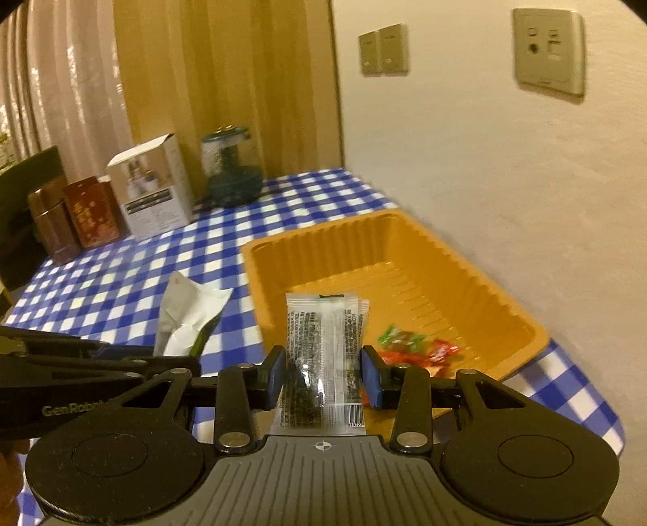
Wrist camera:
The depth at the white pouch seen at 189,319 is 18.0 centimeters.
Going straight from the surface at 251,199 to the white pouch seen at 189,319 covers 50.3 centimeters.
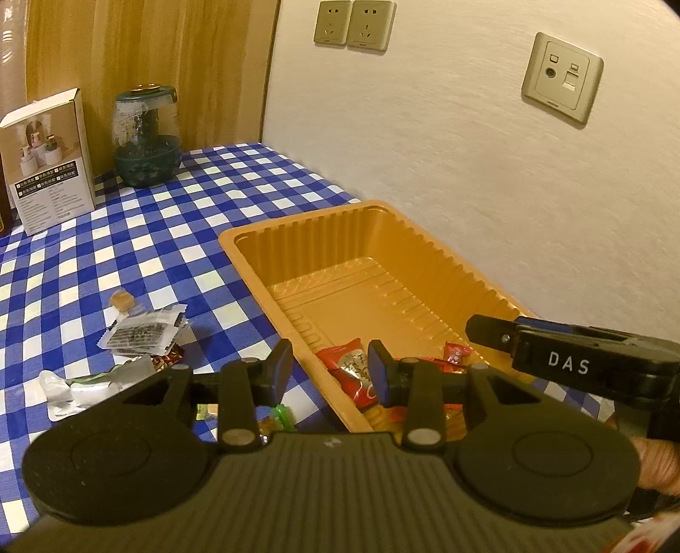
The depth at the checkered bench seen at 128,238 is 36.2 centimeters.
Going straight from the surface at 101,354 to the checkered bench seen at 128,238 covers 18.7 centimeters.
